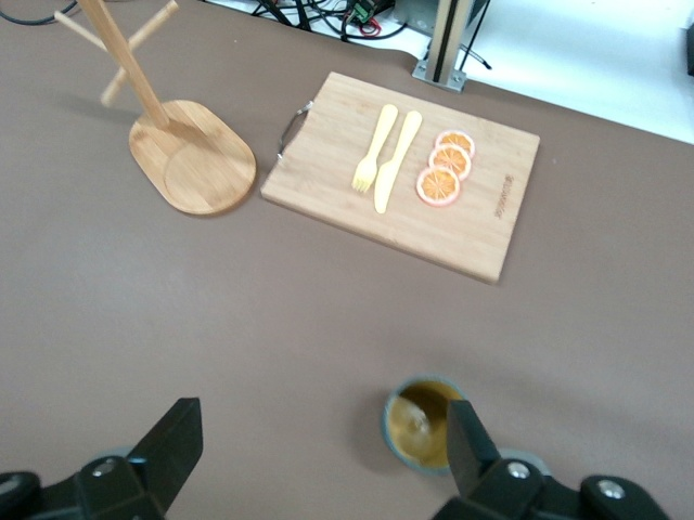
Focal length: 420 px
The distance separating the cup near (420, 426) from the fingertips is 33.1 centimeters.
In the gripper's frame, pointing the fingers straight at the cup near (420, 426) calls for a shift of 8.6 centimeters to the right and 14.1 centimeters down.
